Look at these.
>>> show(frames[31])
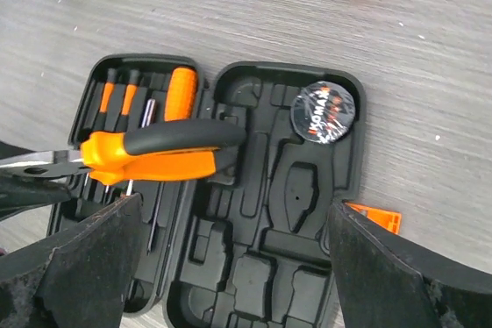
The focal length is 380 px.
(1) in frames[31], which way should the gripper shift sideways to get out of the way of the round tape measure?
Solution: Left.
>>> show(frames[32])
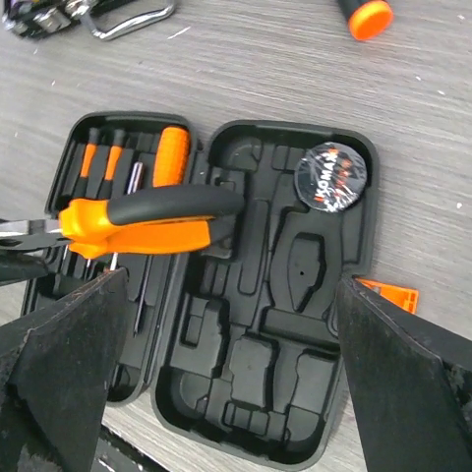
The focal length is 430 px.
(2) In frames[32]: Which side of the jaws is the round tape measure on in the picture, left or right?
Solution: Right.
